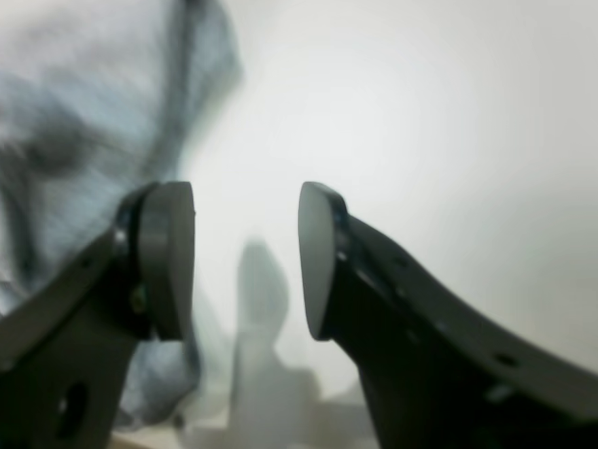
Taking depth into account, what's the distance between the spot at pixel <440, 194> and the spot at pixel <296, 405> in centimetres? 11.4 cm
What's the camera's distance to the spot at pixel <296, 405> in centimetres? 17.2 cm
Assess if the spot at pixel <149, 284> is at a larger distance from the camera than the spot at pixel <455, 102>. no
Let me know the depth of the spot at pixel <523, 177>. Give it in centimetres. 15.4 cm
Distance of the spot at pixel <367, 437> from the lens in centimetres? 16.5 cm
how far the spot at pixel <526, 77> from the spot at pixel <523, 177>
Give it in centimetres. 4.1 cm
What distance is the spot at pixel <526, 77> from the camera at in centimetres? 15.8 cm
